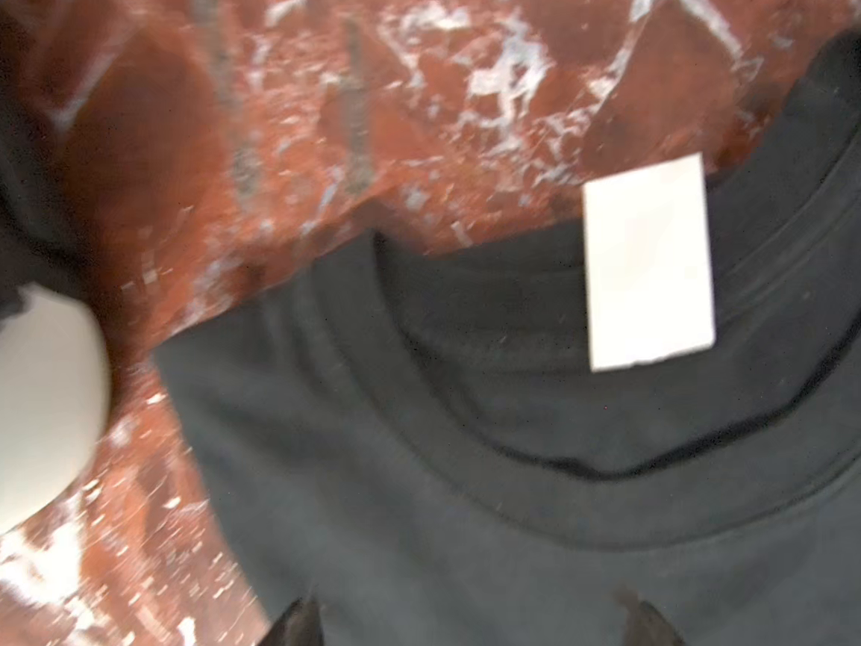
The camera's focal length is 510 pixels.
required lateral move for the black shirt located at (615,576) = right
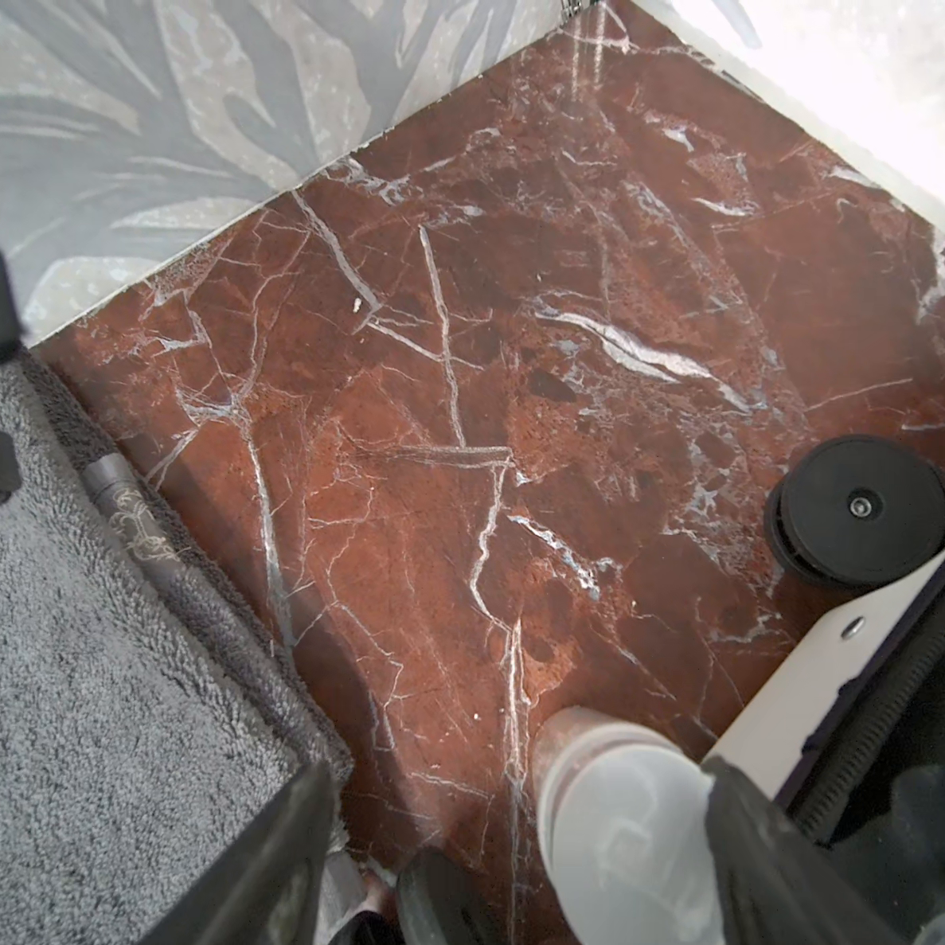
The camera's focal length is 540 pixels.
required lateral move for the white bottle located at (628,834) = right
